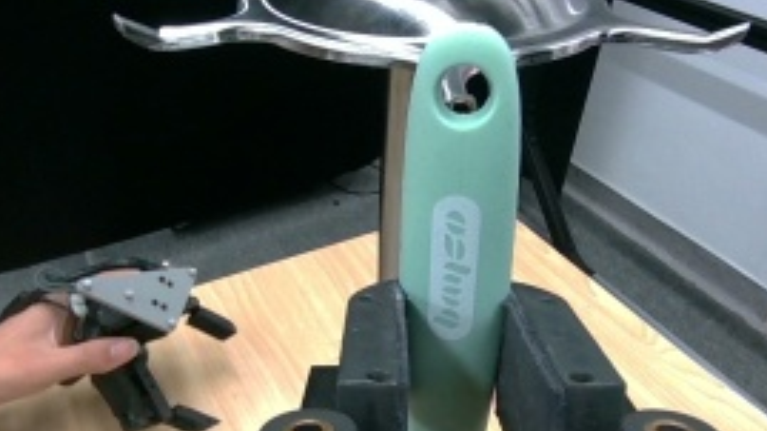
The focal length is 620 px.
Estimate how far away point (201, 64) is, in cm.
145.4
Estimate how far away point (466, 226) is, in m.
0.093
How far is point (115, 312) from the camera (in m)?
0.441
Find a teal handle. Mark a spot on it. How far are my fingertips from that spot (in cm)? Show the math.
Where the fingertips would meet: pixel (447, 329), depth ≈ 11.2 cm
Teal handle: pixel (463, 144), depth ≈ 8.7 cm
Forward = object depth − fingertip depth = 8.7 − 11.2 = -2.5 cm
Right of the fingertips ≈ 0.0 cm
Down from the fingertips ≈ -2.7 cm
Straight-line distance = √(forward² + right² + down²) = √((-2.5)² + 0.0² + (-2.7)²) = 3.7 cm
